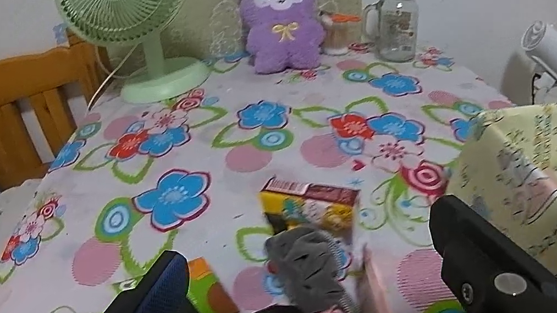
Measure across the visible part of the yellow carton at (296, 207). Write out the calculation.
Real span ≈ 7.2 cm
Edge pixels: (260, 202), (353, 217)
Apparent span = √((353 − 260)² + (217 − 202)²) = 94 px
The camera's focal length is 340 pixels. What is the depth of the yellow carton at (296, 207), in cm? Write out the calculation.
Distance from the camera = focal length × real span ÷ apparent span = 340 × 7.2 ÷ 94 = 26.0 cm
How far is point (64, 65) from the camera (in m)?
0.543
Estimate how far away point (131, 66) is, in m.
0.625
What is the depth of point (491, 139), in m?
0.225
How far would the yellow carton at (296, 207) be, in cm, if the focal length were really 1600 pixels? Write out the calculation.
Distance from the camera = focal length × real span ÷ apparent span = 1600 × 7.2 ÷ 94 = 122.6 cm
